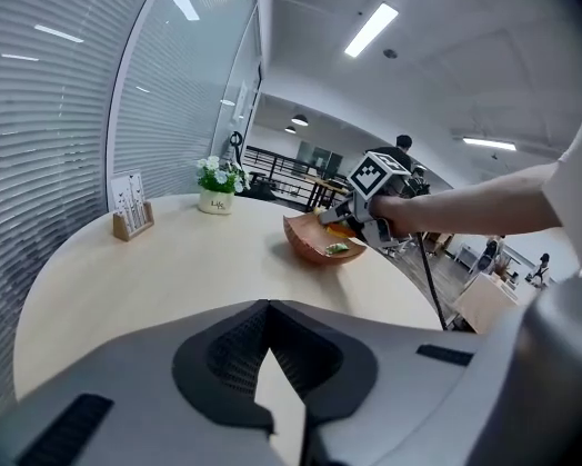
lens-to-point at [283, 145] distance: 3.87 meters
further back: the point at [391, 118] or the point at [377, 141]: the point at [377, 141]
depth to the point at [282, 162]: 3.66 meters
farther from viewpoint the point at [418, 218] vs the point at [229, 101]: the point at [229, 101]
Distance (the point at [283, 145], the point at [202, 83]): 3.44 meters
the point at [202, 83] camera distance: 0.71 meters
